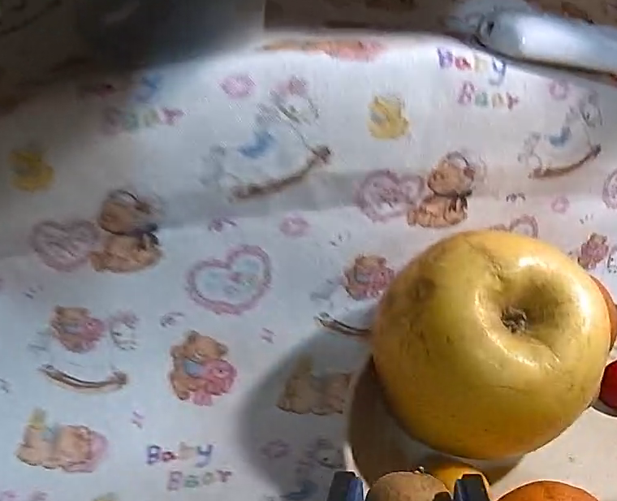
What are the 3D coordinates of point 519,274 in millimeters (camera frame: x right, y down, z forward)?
(69, 6, 154)

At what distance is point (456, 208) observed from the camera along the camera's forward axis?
0.21m

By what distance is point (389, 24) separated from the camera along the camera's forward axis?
234 millimetres

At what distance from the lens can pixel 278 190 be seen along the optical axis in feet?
0.62

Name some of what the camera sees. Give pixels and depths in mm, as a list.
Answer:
- bear-print cloth (80, 321): 198 mm
- big yellow apple (486, 345): 144 mm

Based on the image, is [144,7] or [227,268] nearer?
[144,7]

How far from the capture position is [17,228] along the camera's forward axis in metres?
0.17

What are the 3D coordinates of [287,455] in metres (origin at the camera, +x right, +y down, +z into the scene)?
(-0.010, 0.083, 0.193)

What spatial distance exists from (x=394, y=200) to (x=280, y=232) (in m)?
0.05

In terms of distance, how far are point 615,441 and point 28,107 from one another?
27.4 centimetres

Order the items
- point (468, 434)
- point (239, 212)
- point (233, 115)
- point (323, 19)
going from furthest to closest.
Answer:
point (323, 19) → point (239, 212) → point (233, 115) → point (468, 434)

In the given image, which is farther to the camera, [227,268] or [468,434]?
[227,268]

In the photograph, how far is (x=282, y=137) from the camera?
7.04 inches

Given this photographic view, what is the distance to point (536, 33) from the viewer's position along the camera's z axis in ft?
0.58

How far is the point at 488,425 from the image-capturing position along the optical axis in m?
0.15

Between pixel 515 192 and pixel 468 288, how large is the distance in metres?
0.09

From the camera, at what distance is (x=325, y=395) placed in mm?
219

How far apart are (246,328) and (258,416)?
0.04 m
